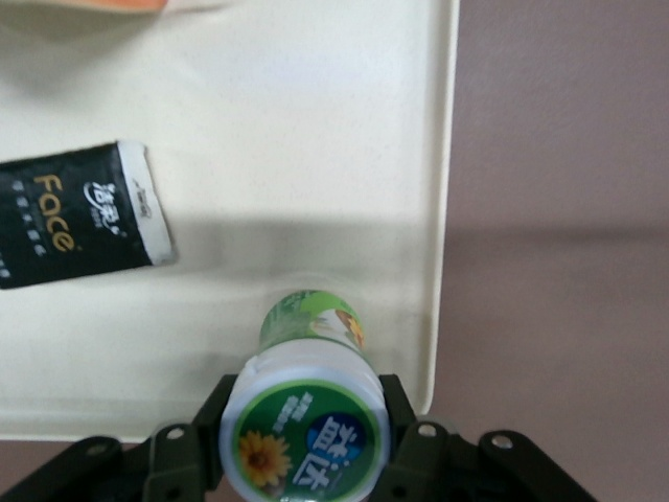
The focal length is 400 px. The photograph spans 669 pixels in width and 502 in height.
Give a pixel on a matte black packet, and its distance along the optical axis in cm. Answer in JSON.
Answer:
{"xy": [78, 228], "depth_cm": 17.0}

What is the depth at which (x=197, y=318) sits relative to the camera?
0.673 feet

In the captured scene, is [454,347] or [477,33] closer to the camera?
[477,33]

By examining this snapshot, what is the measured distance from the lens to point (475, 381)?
0.694ft

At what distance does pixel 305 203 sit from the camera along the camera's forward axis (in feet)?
0.62

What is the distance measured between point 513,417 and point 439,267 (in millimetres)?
97

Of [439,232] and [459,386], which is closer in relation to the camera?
[439,232]

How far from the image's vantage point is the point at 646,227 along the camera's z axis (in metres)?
0.19

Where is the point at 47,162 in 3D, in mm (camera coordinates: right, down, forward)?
(-121, -37, 165)

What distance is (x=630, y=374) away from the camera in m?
0.21

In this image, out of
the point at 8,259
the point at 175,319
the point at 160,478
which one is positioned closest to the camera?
the point at 160,478

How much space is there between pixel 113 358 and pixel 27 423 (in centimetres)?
6.8

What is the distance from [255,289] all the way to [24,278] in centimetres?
10.1

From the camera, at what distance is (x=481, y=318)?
204 mm

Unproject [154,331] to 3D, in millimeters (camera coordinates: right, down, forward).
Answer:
(-96, 41, 207)

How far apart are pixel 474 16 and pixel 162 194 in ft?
0.53

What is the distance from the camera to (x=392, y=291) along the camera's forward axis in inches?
7.76

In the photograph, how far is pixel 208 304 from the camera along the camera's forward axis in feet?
0.67
